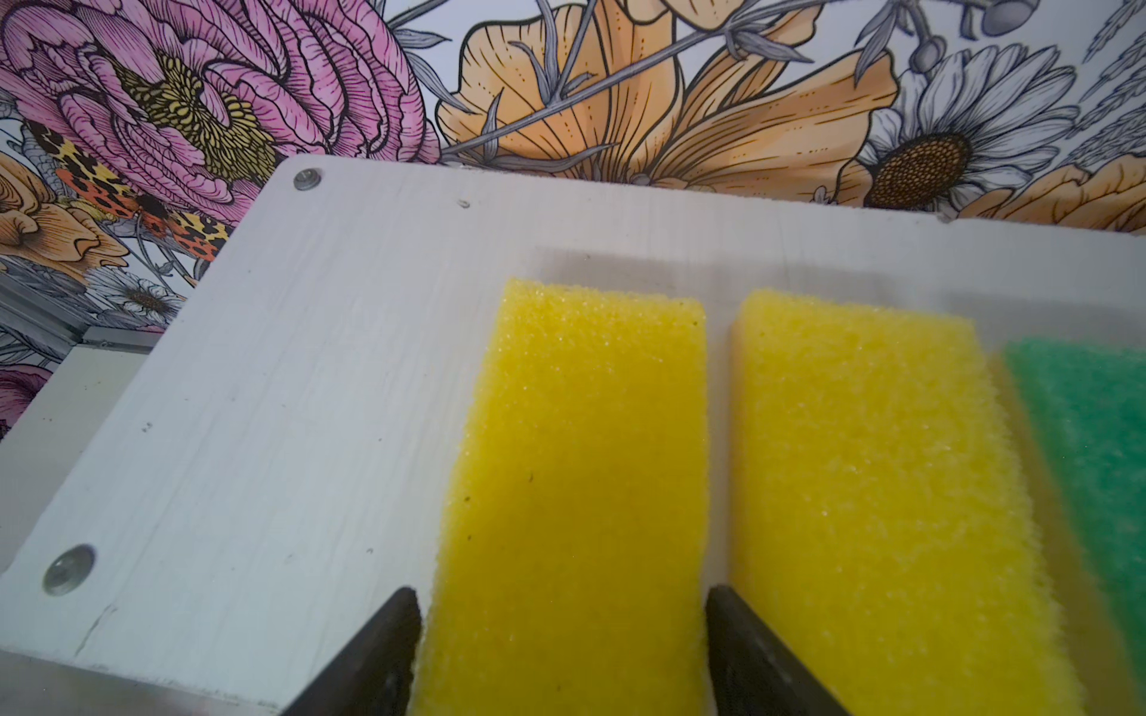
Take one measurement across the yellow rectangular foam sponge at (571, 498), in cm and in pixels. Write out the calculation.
Physical span ≈ 6.8 cm
Endpoints: (447, 498), (709, 499)
Span in the image = sqrt((709 - 447)^2 + (499 - 498)^2) = 262 px
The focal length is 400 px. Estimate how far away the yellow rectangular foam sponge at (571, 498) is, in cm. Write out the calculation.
Depth = focal length * physical span / span in the image = 400 * 6.8 / 262 = 10.4 cm
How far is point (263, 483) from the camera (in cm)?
12.5
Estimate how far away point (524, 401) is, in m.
0.12
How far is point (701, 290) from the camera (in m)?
0.15
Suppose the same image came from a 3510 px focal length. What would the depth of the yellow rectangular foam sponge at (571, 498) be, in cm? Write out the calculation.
Depth = focal length * physical span / span in the image = 3510 * 6.8 / 262 = 91.1 cm
